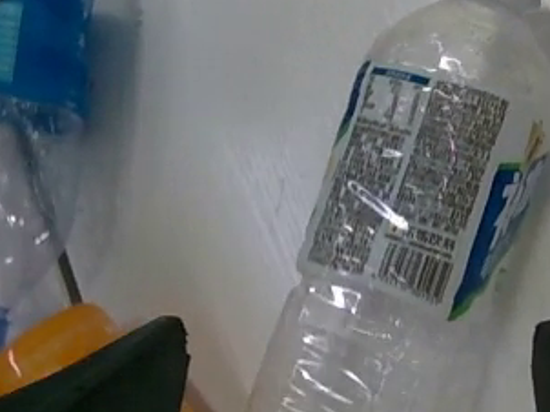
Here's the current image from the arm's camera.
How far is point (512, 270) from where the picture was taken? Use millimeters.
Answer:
258 mm
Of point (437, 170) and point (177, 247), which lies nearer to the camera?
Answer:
point (437, 170)
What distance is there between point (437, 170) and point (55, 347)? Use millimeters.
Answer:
159 mm
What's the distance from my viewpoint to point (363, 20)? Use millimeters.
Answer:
304 mm
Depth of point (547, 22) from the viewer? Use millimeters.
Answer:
265 mm
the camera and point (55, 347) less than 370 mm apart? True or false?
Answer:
true
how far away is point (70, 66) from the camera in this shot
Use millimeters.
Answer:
330 mm
